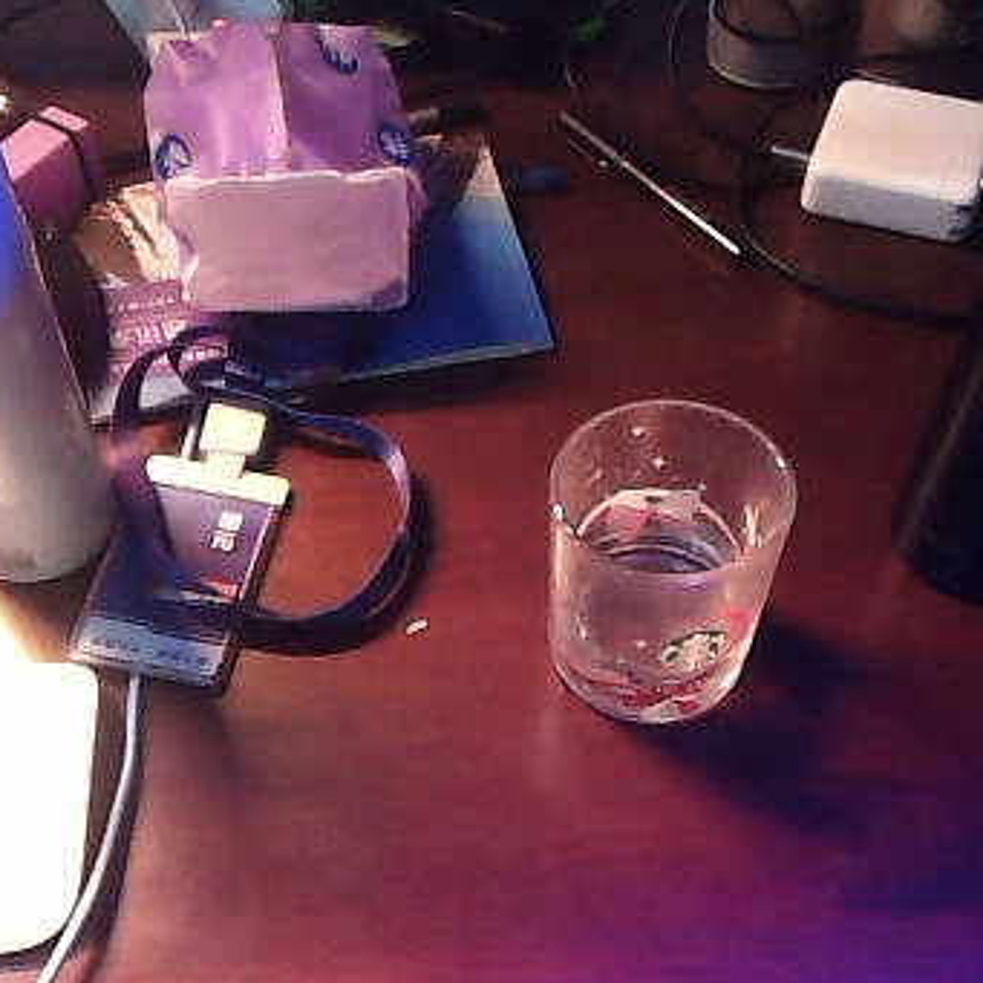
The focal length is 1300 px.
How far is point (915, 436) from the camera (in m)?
0.555
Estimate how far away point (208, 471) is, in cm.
54.5
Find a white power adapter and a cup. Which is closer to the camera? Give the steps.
White power adapter: pixel (900, 151), depth ≈ 61.9 cm
Cup: pixel (670, 488), depth ≈ 45.6 cm
Compare the depths: 45.6 < 61.9
Answer: cup
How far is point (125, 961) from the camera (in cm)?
43.2
